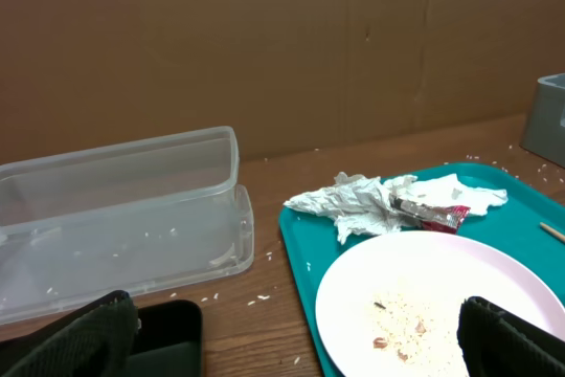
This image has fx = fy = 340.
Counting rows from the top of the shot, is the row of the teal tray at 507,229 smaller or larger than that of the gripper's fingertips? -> smaller
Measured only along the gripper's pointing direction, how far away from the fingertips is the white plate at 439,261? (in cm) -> about 18.8 cm
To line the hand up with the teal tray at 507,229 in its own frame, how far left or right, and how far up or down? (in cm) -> right 22.7 cm, down 12.8 cm
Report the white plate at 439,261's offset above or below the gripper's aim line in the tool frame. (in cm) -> down 13.0 cm
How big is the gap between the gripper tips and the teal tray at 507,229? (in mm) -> about 354 mm
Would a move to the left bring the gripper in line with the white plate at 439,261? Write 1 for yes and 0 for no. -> 0
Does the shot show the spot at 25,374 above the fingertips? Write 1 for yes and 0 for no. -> 0
